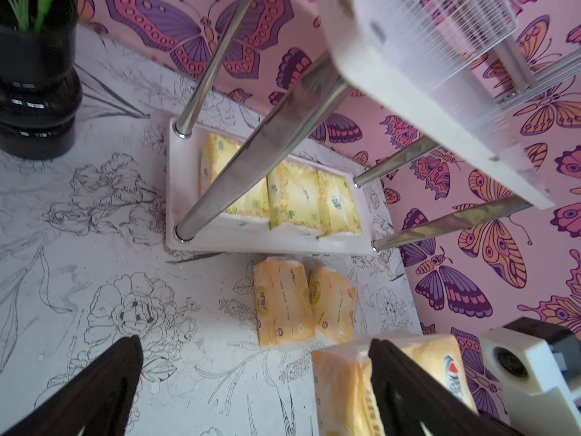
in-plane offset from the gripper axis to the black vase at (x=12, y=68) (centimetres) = left 21.2, then up 9.8
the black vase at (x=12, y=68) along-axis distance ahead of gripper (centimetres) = 17.9
